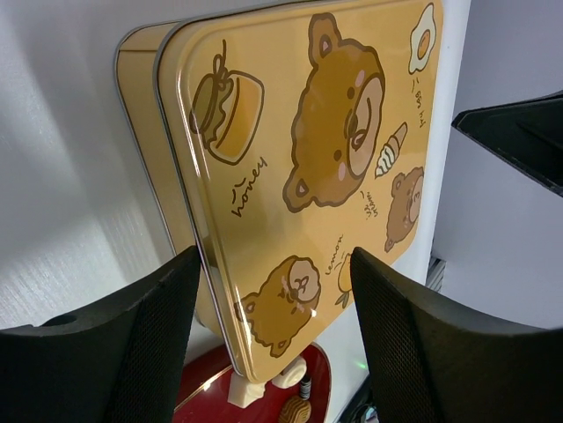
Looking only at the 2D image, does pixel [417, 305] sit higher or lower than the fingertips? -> lower
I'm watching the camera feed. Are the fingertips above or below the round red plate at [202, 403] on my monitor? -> above
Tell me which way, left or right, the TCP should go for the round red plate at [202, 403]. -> left
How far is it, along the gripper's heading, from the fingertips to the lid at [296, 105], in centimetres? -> 3.9
